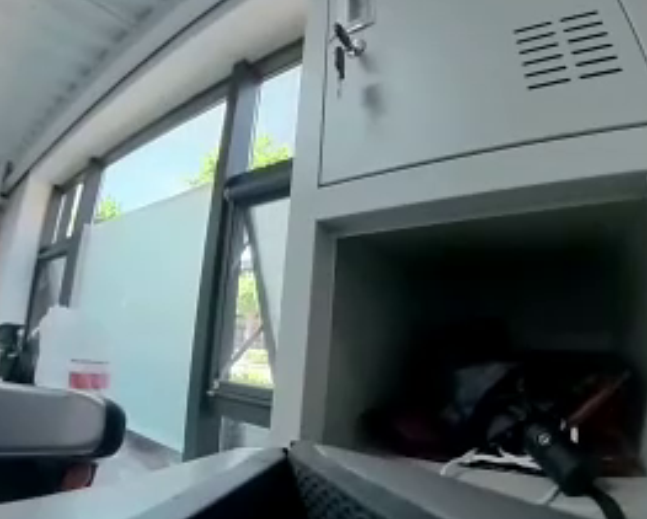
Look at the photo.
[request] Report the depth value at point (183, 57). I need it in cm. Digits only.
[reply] 163.8
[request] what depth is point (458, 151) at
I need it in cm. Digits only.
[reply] 25.2
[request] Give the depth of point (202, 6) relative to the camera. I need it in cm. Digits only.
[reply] 144.2
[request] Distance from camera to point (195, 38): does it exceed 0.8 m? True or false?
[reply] True
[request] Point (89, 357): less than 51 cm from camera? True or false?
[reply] False
